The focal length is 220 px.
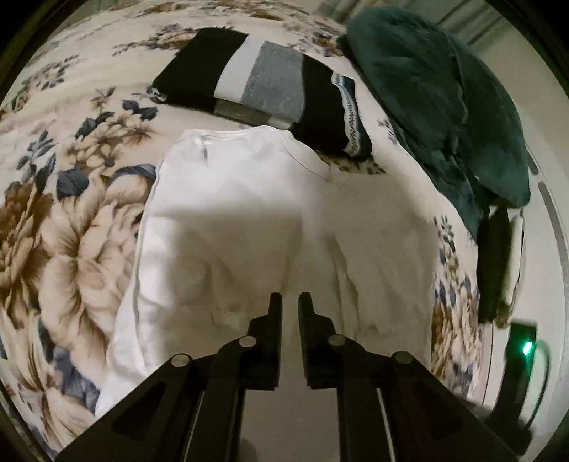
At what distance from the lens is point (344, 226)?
8.86 inches

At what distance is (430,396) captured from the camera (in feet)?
0.144

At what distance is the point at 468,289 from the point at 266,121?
483mm

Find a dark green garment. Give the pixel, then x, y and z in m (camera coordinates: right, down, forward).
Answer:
(445, 107), at (0.370, -0.312, 0.331)

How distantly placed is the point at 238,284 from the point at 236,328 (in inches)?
1.34

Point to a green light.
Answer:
(526, 347)

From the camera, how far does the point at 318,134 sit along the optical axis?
0.233 meters

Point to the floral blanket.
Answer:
(71, 231)

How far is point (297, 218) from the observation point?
8.05 inches

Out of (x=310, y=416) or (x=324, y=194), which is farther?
(x=324, y=194)

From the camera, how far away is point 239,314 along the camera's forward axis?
153mm

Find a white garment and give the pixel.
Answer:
(231, 213)

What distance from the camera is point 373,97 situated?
1.273 feet

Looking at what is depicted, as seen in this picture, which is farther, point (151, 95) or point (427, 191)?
point (427, 191)

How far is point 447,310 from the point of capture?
270 millimetres

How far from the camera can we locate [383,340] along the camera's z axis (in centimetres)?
19.7

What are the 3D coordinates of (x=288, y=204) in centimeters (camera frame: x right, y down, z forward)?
(0.3, -3.5, 20.6)

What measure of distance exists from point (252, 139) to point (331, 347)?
21.3 centimetres

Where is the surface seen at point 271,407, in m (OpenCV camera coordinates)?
(-0.011, 0.130, 0.133)

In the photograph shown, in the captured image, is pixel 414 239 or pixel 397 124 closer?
pixel 414 239

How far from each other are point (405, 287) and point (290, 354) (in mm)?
166
